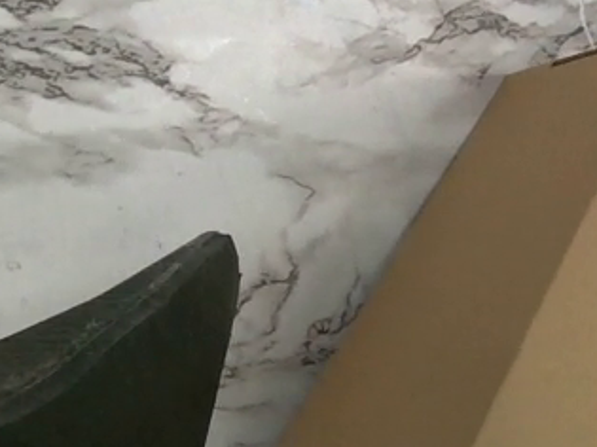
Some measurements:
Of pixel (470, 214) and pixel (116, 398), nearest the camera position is pixel (116, 398).
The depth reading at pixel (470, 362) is twenty-two centimetres.
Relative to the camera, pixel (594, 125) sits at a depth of twenty-three centimetres.
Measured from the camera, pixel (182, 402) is thirteen centimetres away.
